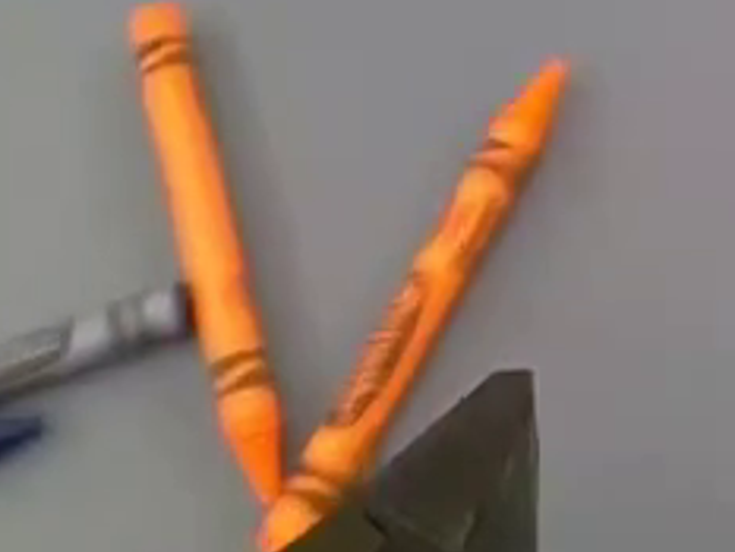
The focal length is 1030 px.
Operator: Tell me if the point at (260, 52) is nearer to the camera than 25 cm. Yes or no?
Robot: Yes
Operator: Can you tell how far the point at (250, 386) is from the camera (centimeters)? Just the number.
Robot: 17.1
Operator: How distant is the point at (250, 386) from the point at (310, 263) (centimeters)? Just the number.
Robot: 2.4
